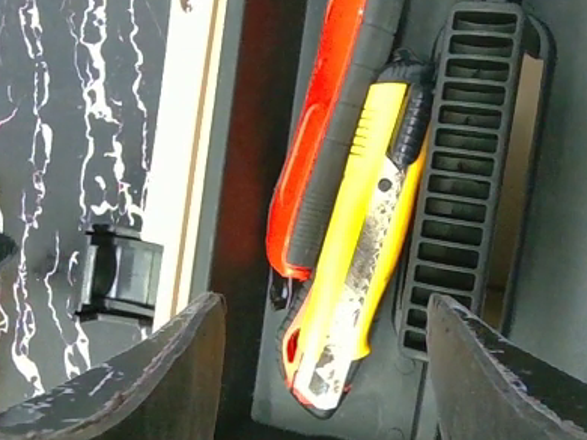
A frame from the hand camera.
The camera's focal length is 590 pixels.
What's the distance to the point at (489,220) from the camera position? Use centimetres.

~19.5 cm.

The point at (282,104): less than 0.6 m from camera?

Yes.

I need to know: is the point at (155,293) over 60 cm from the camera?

No.

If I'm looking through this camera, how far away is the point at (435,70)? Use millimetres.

~220 mm.

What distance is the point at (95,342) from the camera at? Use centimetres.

~47.5 cm.

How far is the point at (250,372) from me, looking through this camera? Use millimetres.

~277 mm.

